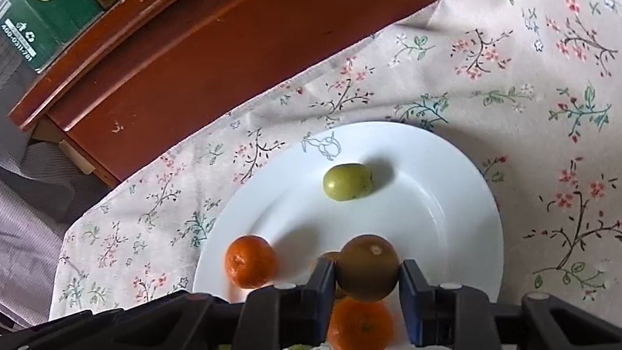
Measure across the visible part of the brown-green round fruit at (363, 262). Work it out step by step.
Actual size ≈ 2.4 cm
Opposite edges: (354, 238), (378, 301)
Size in the image = √((378 - 354)² + (301 - 238)²) = 67 px
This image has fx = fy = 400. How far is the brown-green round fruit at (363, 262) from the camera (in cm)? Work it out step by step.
Depth = focal length · actual size / size in the image = 400 · 2.4 / 67 = 14.3 cm
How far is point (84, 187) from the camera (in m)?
0.533
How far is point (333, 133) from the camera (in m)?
0.286
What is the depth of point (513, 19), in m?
0.278
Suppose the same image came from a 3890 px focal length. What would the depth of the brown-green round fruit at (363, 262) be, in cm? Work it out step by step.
Depth = focal length · actual size / size in the image = 3890 · 2.4 / 67 = 139.3 cm
